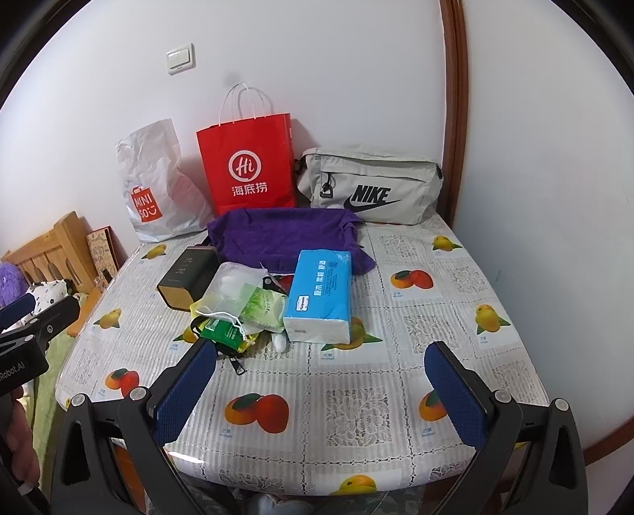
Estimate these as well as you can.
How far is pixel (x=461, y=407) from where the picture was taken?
The camera is 6.5 centimeters from pixel (x=461, y=407).
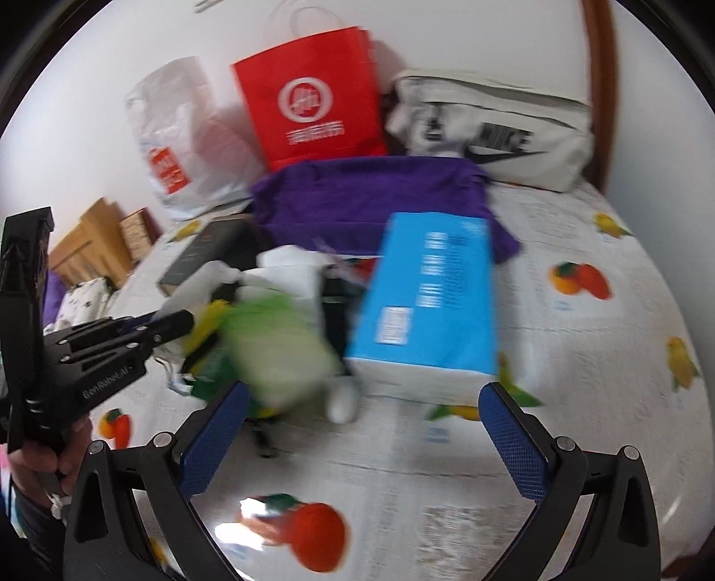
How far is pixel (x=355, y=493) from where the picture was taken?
The camera is 15.1 centimeters from pixel (x=355, y=493).
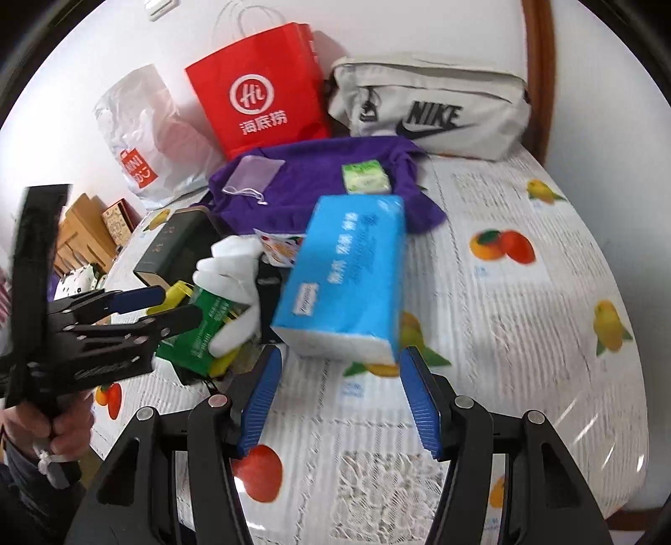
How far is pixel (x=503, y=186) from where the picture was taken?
The camera is 31.4 centimeters from pixel (x=503, y=186).
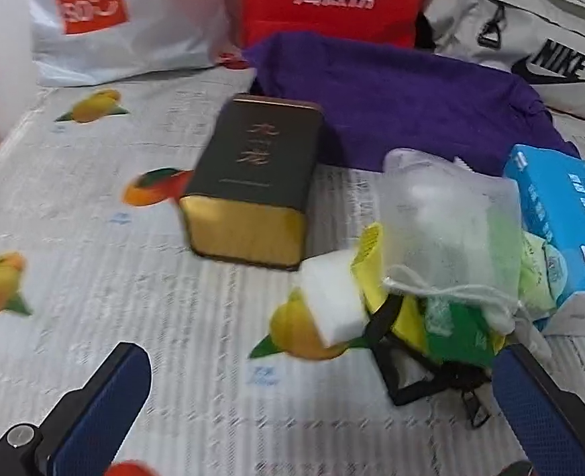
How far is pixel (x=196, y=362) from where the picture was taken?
The camera is 23.6 centimeters from pixel (x=196, y=362).
